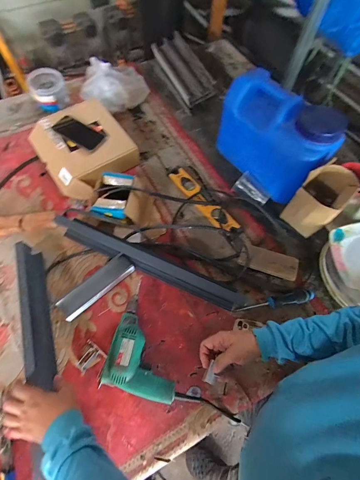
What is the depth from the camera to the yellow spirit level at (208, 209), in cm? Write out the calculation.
Opposite edges: (172, 170), (230, 230)
Physical span parallel to the image plane ≈ 24.5 cm
Span in the image = √((230 - 172)² + (230 - 170)²) = 83 px
Focal length ≈ 260 px
Distance = focal length · physical span / span in the image = 260 · 24.5 / 83 = 76.7 cm
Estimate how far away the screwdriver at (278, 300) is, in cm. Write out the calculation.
Opposite edges: (234, 312), (314, 292)
Physical span parallel to the image plane ≈ 20.4 cm
Span in the image = √((314 - 234)² + (312 - 292)²) = 82 px
Distance = focal length · physical span / span in the image = 260 · 20.4 / 82 = 64.7 cm
